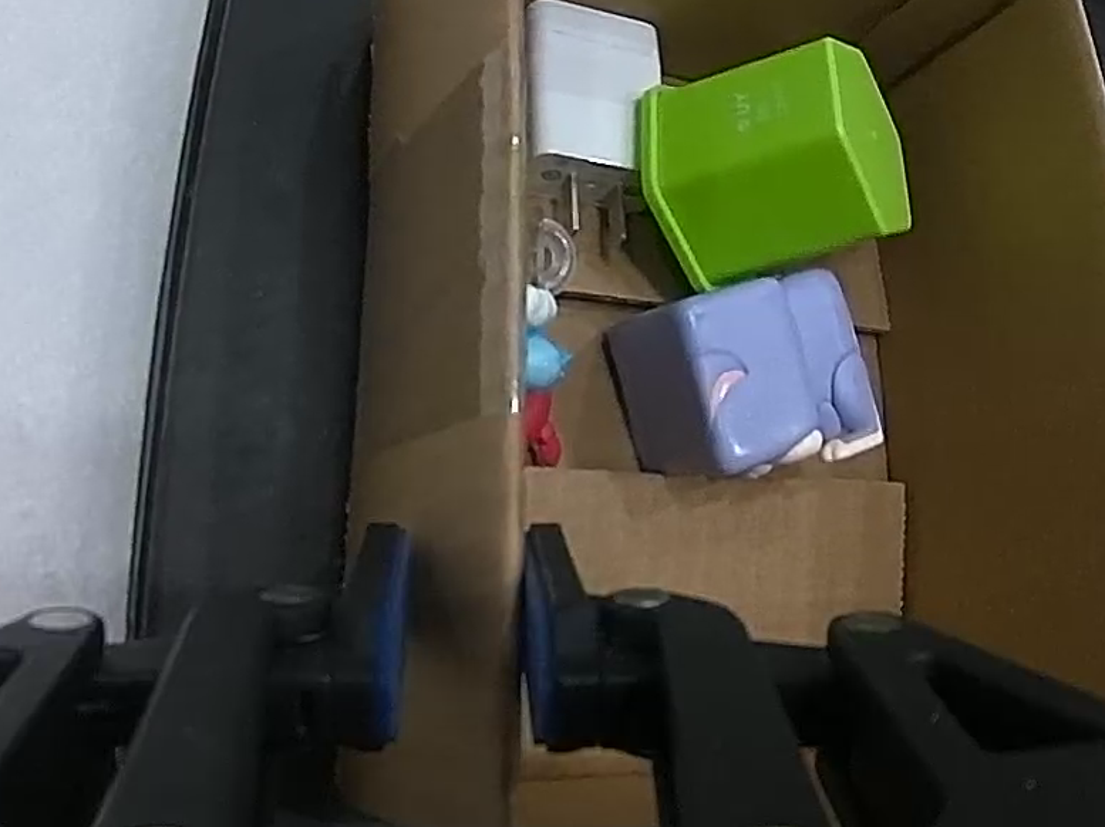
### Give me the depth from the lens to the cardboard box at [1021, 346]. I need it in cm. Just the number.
23.5

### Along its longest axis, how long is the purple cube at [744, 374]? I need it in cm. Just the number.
5.8

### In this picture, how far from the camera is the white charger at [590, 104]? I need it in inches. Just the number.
9.9

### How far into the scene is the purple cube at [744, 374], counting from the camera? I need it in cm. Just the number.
21.9

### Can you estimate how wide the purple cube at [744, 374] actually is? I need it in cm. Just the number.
4.0

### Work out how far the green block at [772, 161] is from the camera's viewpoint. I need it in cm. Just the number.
22.2

